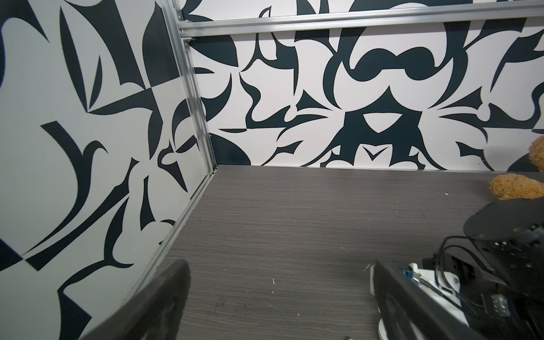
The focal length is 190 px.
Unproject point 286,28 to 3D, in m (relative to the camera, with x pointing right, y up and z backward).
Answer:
(0.019, 0.326, -0.494)

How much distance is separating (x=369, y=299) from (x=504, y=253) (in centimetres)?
24.2

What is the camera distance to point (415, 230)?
1.472 ft

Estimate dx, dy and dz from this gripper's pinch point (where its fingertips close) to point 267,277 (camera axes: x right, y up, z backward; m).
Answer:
(-0.022, -0.161, -0.279)

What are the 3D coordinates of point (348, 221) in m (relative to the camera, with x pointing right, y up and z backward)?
(0.174, -0.139, -0.477)

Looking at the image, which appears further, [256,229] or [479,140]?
[479,140]

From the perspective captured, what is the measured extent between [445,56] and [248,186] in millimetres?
649

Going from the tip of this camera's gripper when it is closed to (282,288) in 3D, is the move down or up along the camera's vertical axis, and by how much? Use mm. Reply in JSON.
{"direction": "down", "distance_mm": 171}

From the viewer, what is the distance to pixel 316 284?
360mm

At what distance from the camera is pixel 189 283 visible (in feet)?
0.323

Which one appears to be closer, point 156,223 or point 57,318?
point 57,318

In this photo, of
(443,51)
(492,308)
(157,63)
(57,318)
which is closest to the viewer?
(492,308)

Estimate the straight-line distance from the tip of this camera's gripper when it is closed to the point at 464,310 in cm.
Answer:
24.3

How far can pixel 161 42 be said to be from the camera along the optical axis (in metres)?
0.483

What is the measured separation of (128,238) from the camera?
40.9 centimetres

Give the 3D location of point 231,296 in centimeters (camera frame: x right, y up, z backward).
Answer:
(-8.7, -23.0, -34.9)

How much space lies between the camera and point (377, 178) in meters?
0.607

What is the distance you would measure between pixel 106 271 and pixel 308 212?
0.442m

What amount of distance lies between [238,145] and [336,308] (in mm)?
537

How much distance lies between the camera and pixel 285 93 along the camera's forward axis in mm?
598

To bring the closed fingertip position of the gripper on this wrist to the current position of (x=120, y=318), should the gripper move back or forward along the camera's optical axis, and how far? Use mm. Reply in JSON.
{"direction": "back", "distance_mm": 35}

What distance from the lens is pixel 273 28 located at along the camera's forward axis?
49.7 centimetres

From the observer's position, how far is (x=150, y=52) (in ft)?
1.482

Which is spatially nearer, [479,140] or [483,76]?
[483,76]

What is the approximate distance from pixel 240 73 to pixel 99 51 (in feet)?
1.063

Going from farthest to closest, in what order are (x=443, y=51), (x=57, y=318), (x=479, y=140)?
(x=479, y=140) → (x=443, y=51) → (x=57, y=318)

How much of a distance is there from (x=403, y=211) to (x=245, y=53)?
0.596 m
